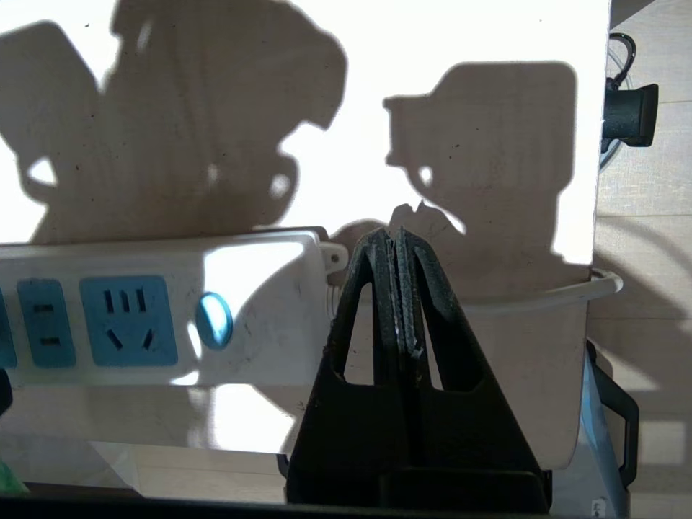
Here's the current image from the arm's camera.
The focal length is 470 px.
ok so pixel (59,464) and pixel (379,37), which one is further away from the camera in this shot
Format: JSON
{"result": "pixel (59,464)"}
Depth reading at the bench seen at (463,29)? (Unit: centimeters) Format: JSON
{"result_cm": 18.0}
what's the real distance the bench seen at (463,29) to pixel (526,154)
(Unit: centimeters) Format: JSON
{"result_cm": 5.5}
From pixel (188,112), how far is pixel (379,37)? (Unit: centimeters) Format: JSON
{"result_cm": 9.1}
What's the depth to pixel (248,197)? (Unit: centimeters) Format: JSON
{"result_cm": 21.7}
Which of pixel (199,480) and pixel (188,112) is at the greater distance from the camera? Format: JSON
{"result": "pixel (199,480)"}
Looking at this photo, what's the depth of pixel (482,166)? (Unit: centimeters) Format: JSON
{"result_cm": 18.3}
